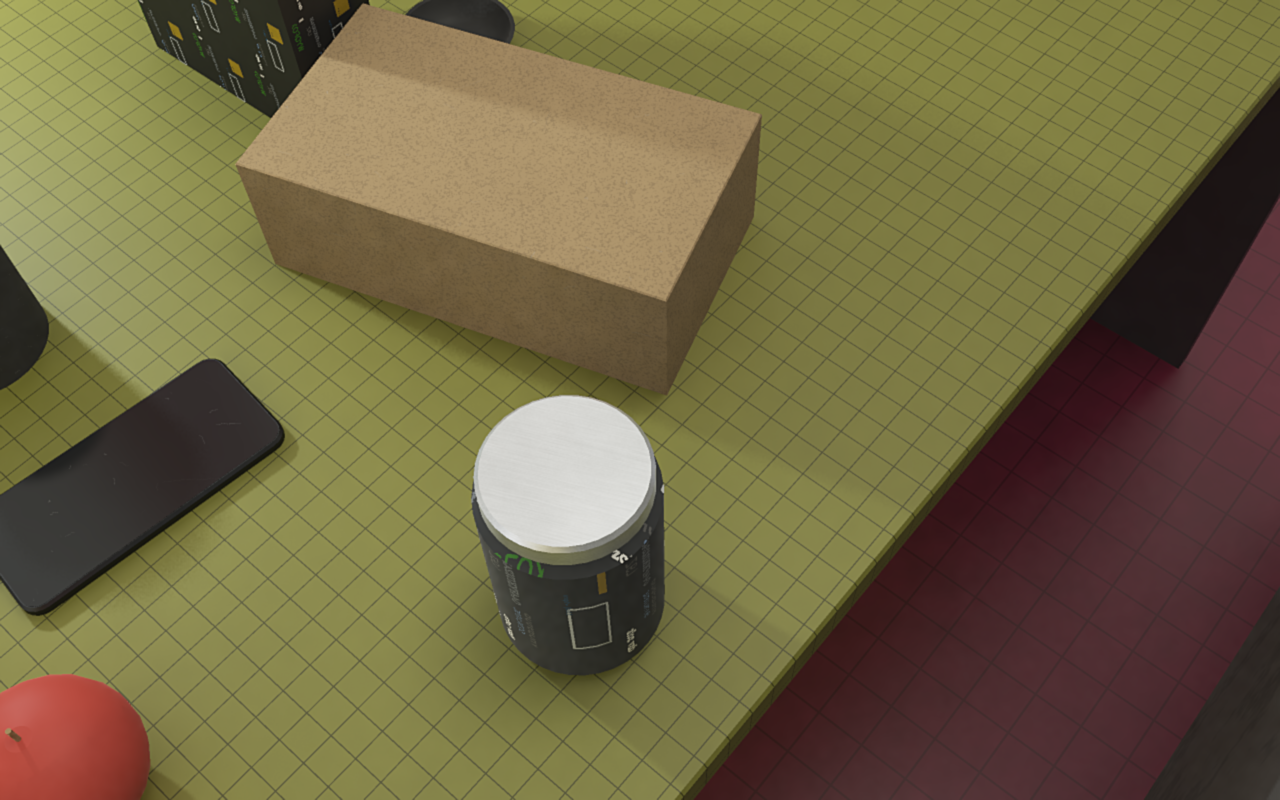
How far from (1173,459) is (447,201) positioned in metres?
1.05

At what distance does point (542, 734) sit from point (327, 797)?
0.10m

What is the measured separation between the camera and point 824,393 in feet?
2.38

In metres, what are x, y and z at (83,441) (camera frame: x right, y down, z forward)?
(-0.304, 0.023, 0.706)

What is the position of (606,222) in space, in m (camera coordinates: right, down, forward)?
(-0.018, -0.094, 0.681)

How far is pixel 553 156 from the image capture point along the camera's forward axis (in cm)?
70.8

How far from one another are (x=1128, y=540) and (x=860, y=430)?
81.0cm

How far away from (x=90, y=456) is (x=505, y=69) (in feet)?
1.04

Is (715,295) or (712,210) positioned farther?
(715,295)

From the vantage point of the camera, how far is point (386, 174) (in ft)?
2.31

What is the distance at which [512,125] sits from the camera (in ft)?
2.37

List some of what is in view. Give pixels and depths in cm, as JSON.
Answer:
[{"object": "phone", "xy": [129, 483], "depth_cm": 69.1}, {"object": "box", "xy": [508, 192], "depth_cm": 69.4}]

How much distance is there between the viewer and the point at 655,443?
0.71m

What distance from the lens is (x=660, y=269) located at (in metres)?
0.66

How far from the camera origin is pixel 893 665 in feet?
4.34

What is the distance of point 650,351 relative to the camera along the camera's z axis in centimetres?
69.5

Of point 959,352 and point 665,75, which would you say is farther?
point 665,75

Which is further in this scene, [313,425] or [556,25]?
[556,25]
